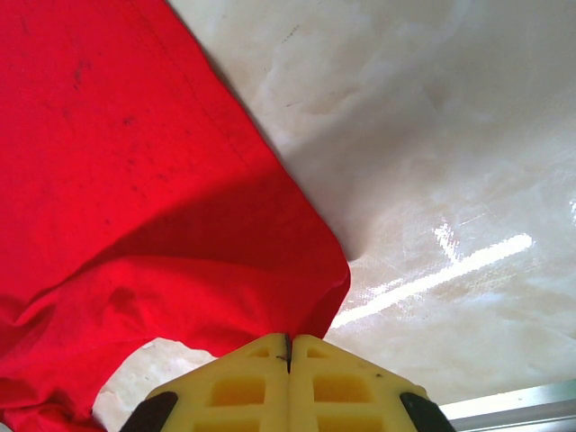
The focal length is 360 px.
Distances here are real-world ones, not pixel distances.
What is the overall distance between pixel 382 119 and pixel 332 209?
41mm

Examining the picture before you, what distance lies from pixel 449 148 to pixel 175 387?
0.352ft

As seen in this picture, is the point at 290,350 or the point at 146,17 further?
the point at 146,17

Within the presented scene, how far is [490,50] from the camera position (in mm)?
103

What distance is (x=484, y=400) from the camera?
0.152 m

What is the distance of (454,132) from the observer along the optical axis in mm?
116

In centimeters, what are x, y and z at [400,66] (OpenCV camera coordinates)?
(3.7, -5.0, 11.5)

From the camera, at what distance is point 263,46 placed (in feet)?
0.435

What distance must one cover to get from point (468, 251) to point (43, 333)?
1.067 ft

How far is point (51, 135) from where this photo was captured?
20.9cm

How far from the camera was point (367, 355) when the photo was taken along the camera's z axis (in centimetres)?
16.9

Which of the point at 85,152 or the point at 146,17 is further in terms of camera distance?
the point at 85,152

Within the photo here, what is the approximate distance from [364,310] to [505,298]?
0.184ft

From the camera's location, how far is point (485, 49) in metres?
0.104

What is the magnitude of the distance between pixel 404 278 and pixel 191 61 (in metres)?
0.127

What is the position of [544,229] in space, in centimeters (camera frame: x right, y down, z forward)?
(8.4, 0.3, 11.5)

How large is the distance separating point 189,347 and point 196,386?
0.168m

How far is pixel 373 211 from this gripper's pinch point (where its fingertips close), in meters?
0.068

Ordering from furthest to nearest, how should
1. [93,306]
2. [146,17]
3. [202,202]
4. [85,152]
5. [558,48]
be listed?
[93,306]
[85,152]
[202,202]
[146,17]
[558,48]

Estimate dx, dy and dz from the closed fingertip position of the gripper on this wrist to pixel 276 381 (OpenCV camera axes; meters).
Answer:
(-0.003, -0.004, -0.025)

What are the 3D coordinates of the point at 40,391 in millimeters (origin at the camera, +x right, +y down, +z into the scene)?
(-252, 174, 356)

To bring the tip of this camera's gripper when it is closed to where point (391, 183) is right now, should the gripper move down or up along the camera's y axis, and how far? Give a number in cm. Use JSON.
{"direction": "up", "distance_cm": 4.9}

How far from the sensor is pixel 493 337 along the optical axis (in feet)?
0.452

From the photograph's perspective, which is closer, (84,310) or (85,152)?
(85,152)

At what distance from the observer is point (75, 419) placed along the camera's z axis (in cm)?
36.3

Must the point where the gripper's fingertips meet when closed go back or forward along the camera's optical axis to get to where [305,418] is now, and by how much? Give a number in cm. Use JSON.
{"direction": "back", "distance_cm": 3.7}

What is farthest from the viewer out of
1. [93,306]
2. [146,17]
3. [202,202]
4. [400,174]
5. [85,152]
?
[93,306]
